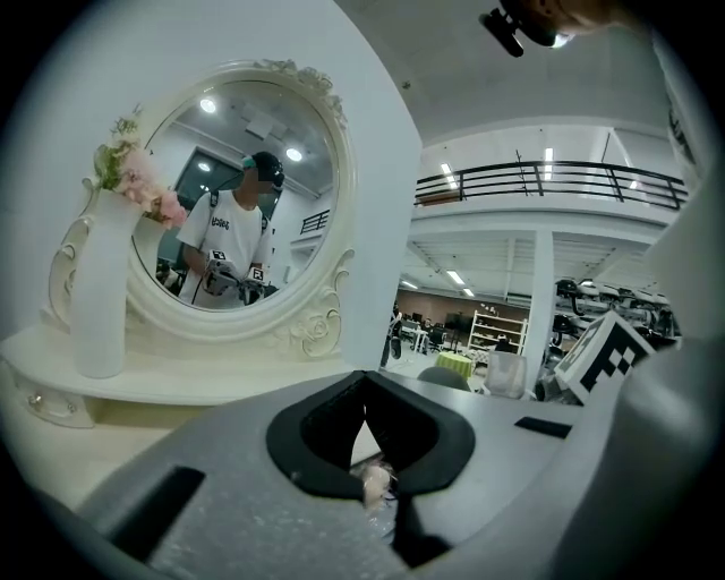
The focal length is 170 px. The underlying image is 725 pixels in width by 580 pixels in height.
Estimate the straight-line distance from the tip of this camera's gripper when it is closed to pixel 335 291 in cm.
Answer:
35.4

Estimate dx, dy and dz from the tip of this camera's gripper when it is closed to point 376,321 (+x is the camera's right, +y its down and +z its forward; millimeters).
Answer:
(49, 78, 536)

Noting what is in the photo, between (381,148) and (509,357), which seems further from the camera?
(509,357)

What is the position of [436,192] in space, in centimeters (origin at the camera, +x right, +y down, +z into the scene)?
(145.8, -185.4, 291.7)

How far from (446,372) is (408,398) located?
3.028 feet

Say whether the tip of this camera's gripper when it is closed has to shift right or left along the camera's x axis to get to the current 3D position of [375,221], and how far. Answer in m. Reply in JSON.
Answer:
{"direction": "right", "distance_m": 0.039}

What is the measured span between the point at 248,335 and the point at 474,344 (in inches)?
264.23

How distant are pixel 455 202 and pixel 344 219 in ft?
8.91

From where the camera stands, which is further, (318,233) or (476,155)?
(476,155)

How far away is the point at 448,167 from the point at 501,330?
5540mm

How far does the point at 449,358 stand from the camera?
2.55 meters

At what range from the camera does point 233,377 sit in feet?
0.81

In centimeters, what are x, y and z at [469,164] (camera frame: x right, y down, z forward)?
(278.5, -316.7, 341.6)

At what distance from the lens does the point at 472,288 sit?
494.7cm

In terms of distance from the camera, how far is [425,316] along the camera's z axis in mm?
5672

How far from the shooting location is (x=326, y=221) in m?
0.44

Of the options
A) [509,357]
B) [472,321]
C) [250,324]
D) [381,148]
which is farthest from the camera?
[472,321]

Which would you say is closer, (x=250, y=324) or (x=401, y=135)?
(x=250, y=324)

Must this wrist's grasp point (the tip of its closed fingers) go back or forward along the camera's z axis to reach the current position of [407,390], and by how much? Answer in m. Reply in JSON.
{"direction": "back", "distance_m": 0.032}

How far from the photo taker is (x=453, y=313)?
544.3cm

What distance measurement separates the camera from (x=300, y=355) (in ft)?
1.29

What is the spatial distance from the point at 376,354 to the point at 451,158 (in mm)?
5365

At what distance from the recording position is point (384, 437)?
0.260 ft

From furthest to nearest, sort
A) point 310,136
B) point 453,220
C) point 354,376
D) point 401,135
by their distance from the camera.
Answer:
1. point 453,220
2. point 401,135
3. point 310,136
4. point 354,376

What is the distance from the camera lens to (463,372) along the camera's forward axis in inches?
91.63

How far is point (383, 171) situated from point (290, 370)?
70.0 centimetres

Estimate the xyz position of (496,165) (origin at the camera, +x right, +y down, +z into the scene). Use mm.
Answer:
(2410, -2168, 2184)
